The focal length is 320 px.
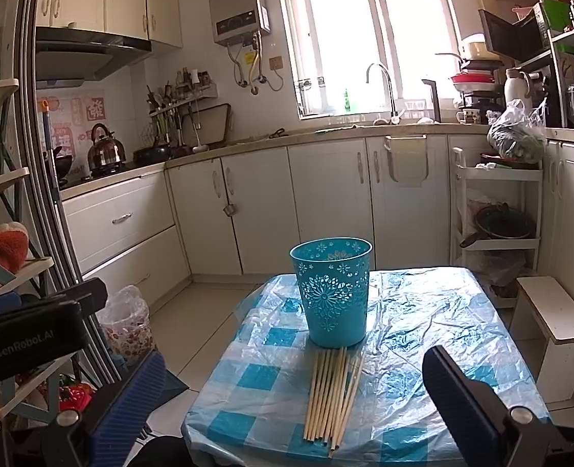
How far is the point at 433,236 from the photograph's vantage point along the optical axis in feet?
4.376

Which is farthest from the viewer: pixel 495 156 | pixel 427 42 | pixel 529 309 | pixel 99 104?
pixel 99 104

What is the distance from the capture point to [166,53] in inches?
77.48

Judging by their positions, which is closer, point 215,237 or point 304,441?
point 304,441

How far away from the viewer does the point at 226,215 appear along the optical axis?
1.662 m

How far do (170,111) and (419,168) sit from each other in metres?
1.690

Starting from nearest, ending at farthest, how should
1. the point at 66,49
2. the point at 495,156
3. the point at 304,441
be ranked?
the point at 304,441 → the point at 495,156 → the point at 66,49

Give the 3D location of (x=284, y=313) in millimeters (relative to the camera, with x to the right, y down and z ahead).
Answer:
(-4, 160, 616)

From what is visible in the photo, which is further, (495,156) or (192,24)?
(192,24)

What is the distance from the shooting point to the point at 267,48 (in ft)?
5.905

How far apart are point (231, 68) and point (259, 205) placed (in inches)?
41.73

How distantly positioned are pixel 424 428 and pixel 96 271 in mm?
1371

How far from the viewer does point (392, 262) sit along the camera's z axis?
1.446 m

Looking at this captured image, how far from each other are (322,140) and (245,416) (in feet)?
4.032

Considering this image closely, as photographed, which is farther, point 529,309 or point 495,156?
point 495,156

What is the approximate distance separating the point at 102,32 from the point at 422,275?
1800mm

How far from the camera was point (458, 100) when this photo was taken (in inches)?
61.97

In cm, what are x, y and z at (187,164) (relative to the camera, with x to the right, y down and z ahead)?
(-54.2, -38.4, 163.8)

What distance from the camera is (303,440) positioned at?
0.314m

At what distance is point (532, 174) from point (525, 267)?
1.364 feet

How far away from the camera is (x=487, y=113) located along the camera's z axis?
3.887 feet

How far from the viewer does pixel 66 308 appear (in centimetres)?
9.4

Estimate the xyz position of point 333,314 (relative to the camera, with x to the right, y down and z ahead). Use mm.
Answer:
(71, 124, 469)
